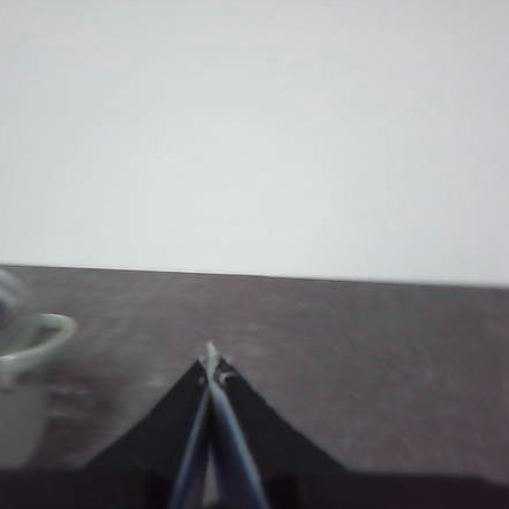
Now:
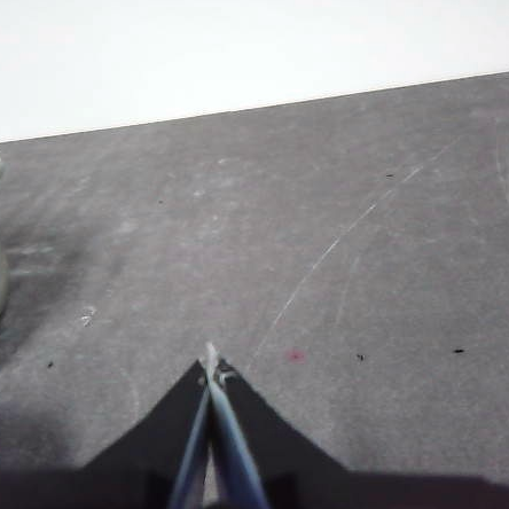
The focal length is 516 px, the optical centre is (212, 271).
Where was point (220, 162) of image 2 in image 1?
[251, 327]
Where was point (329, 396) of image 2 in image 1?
out of view
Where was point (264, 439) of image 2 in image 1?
on the gripper
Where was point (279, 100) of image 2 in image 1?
[310, 273]
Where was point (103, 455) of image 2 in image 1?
on the gripper
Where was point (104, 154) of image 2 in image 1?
[146, 298]
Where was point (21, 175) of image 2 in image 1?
[67, 306]
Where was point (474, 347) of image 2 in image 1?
out of view
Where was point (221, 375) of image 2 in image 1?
on the gripper
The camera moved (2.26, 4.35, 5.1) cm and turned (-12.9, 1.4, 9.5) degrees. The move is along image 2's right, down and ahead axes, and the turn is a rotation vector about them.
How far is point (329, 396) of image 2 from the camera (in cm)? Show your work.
In image 1: out of view, so can't triangulate
Estimated depth ≈ 27.7 cm
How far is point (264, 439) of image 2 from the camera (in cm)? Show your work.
In image 1: it moves with the camera, so can't triangulate
Estimated depth ≈ 8.9 cm
